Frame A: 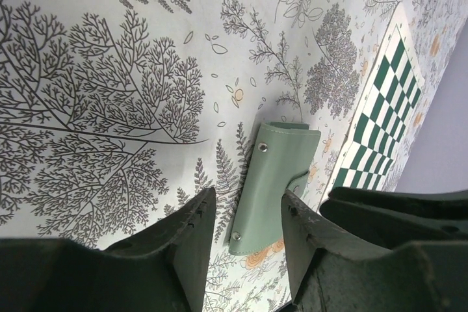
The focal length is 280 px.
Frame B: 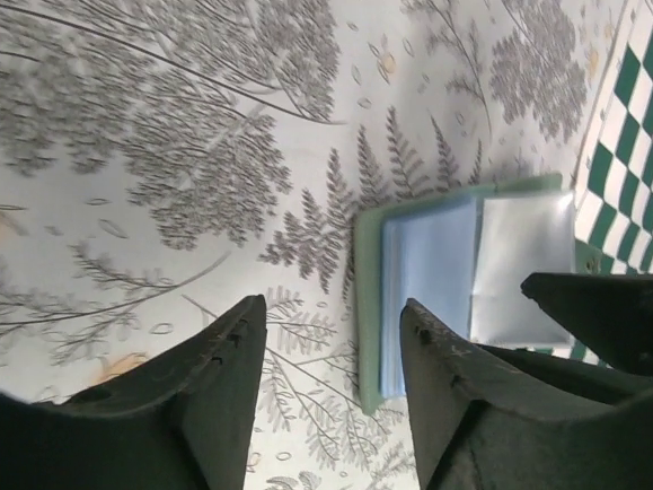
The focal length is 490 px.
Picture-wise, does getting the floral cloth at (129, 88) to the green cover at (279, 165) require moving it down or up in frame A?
Down
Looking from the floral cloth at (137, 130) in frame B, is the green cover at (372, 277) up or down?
Down
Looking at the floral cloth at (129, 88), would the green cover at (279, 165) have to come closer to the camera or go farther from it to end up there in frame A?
Closer
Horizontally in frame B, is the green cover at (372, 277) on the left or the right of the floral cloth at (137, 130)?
Right
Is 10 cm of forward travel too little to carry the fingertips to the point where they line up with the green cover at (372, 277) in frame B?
No
